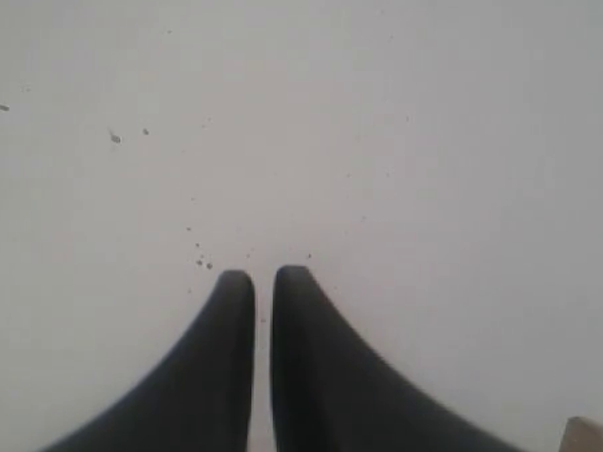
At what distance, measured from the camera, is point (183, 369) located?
0.081 m

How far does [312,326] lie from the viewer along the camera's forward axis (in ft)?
0.313

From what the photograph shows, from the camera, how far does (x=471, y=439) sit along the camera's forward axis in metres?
0.068

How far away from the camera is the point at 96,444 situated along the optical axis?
0.065 metres

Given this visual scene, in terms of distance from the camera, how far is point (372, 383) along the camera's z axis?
80 mm

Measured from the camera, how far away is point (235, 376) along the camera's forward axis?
79 millimetres

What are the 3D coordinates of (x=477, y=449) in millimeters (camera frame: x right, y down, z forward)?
(16, 21, 65)

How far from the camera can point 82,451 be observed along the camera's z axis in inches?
2.49

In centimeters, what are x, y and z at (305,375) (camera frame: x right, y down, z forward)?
(0.0, 1.8, 8.4)

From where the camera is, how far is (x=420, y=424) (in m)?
0.070

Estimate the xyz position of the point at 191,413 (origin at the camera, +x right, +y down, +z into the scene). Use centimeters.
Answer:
(-1.1, 1.9, 7.0)

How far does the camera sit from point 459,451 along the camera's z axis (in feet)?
0.209
